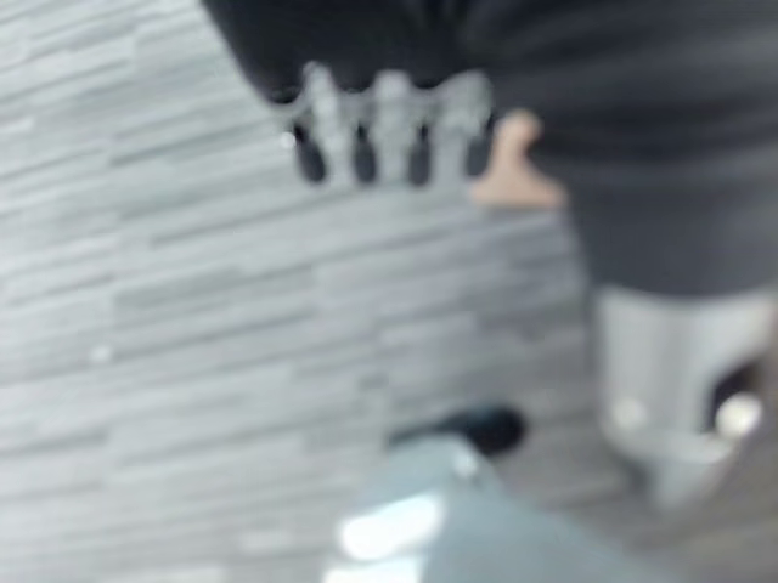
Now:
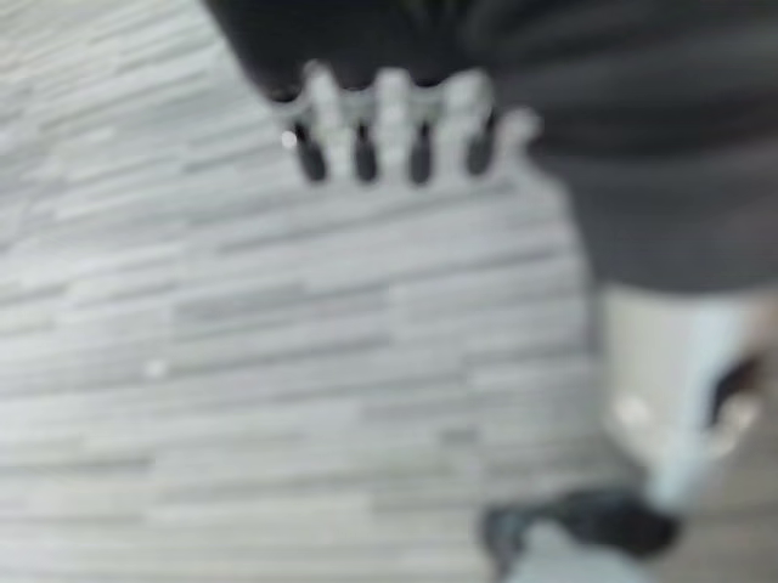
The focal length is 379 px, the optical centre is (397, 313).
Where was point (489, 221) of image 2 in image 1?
[394, 209]
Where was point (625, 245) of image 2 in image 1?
moved
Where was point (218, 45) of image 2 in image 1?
[139, 33]
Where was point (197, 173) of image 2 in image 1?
[124, 166]
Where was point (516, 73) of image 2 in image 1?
on the gripper
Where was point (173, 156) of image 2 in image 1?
[98, 149]
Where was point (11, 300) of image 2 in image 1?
out of view
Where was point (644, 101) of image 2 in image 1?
on the gripper
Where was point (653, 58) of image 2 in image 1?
on the gripper
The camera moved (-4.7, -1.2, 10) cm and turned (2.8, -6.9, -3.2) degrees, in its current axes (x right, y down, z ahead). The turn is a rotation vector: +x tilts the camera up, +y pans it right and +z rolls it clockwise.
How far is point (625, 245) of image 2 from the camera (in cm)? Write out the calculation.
Same point in image 1: it moved, so can't triangulate
Depth by eye ≈ 12.5 cm
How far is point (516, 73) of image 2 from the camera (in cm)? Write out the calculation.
Same point in image 1: it moves with the camera, so can't triangulate
Depth by eye ≈ 8.7 cm
